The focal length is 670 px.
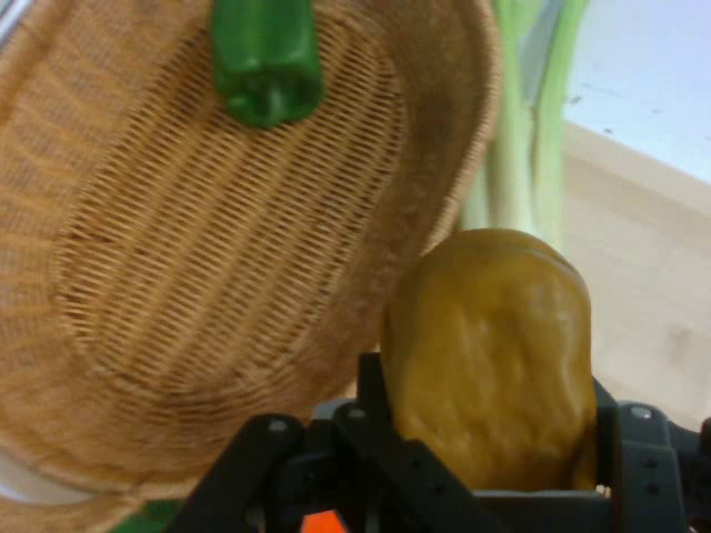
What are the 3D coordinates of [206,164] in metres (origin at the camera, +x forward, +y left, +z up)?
(0.423, 0.094, 0.063)

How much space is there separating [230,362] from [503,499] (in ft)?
0.991

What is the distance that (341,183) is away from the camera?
0.420m

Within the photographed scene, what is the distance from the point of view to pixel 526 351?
0.137m

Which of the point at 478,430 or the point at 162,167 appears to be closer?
the point at 478,430

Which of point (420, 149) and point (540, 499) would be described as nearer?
point (540, 499)

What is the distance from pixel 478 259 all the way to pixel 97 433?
298 millimetres

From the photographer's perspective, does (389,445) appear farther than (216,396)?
No

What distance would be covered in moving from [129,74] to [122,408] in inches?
8.13

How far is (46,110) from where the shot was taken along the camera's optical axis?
400 millimetres

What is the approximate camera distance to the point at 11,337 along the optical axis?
38.5 centimetres

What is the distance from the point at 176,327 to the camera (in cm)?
40.2

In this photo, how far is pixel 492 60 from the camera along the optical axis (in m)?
0.361

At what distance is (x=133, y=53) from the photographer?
428mm

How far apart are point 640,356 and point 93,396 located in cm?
32.2

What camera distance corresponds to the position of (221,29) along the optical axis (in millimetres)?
374

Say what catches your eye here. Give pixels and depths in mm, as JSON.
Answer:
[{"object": "pepper", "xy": [266, 54], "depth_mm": 368}, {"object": "potato", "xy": [489, 355], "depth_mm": 138}, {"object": "basket", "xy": [221, 278], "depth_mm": 408}]

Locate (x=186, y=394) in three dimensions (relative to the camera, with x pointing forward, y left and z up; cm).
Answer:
(39.3, 9.9, -7.5)
